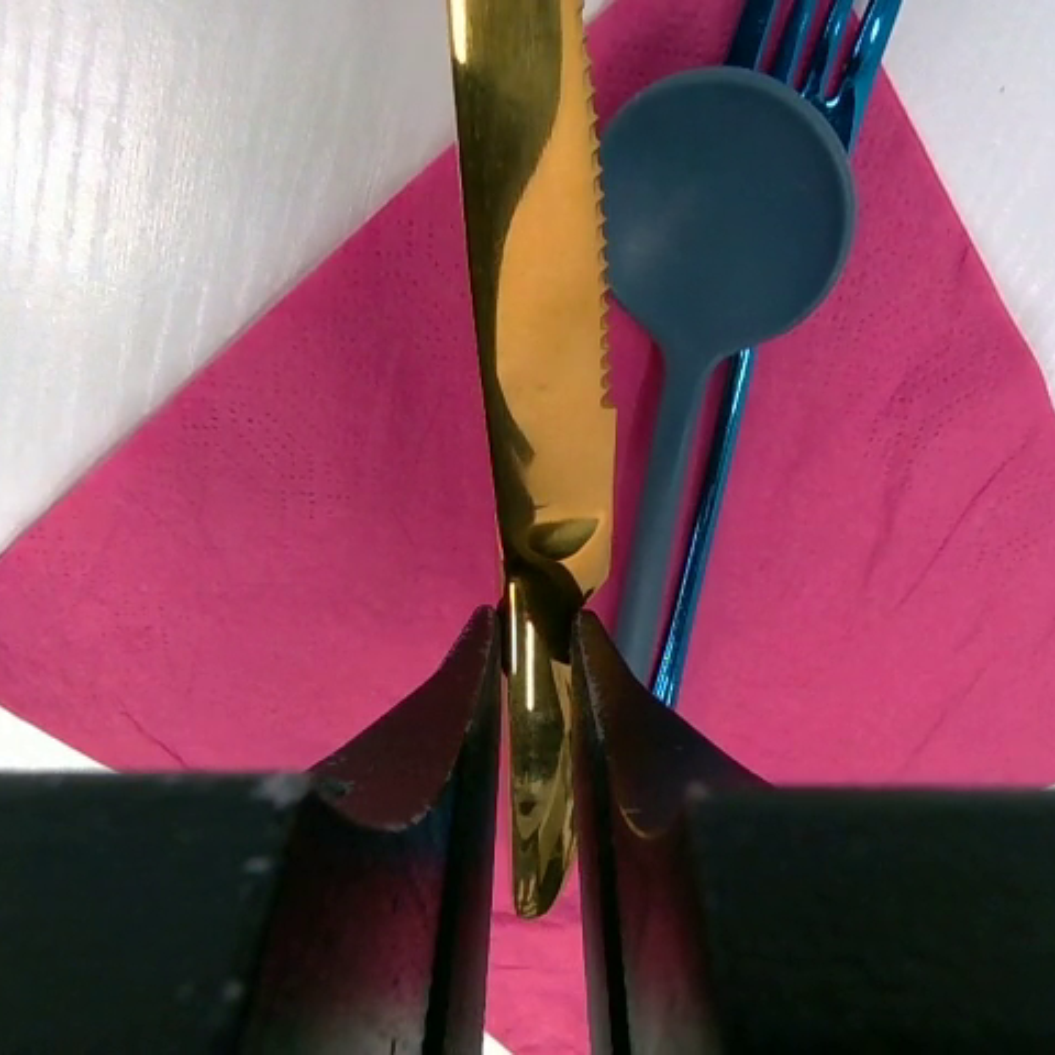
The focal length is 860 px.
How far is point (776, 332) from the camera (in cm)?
13.8
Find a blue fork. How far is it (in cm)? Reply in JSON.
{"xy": [834, 89], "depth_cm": 13.0}
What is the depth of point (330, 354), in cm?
14.7
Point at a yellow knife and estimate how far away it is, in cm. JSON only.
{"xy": [526, 119], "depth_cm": 10.1}
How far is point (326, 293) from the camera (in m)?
0.142
